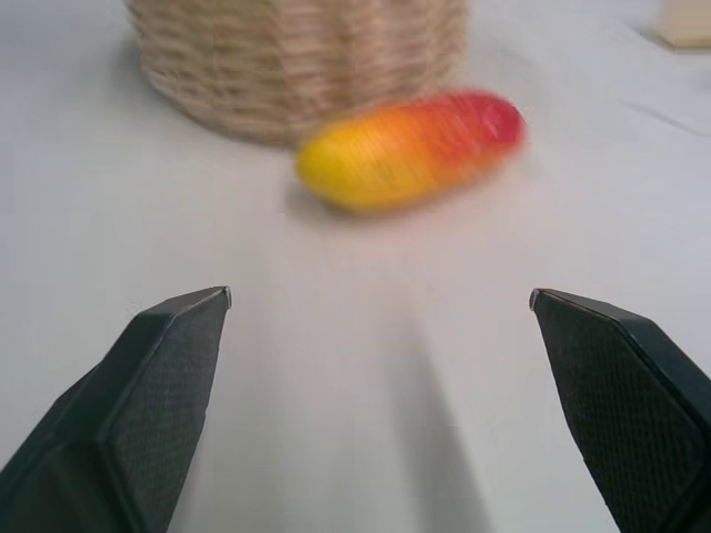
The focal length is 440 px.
The spot at pixel (456, 452) has a depth from the camera of 13.8 centimetres.
From the camera's viewpoint, the closer of the spot at pixel (78, 411) and the spot at pixel (321, 101) is the spot at pixel (78, 411).
Of the spot at pixel (442, 81) and the spot at pixel (150, 420), nearest the camera position is the spot at pixel (150, 420).
